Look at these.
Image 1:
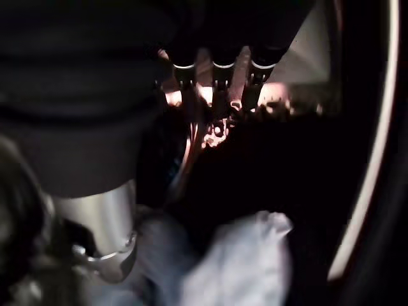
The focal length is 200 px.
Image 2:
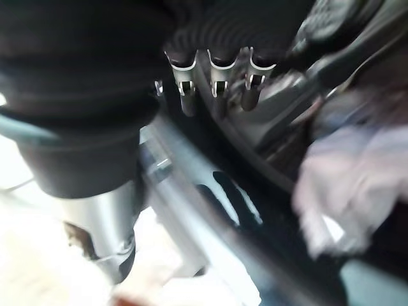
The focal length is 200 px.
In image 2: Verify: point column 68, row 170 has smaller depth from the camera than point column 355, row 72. Yep
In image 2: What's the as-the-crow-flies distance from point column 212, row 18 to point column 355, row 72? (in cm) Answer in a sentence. It comes to 19.6 cm.
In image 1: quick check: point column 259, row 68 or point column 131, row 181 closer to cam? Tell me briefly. Going with point column 131, row 181.
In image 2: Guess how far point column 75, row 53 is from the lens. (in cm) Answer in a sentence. It's 4.6 cm away.
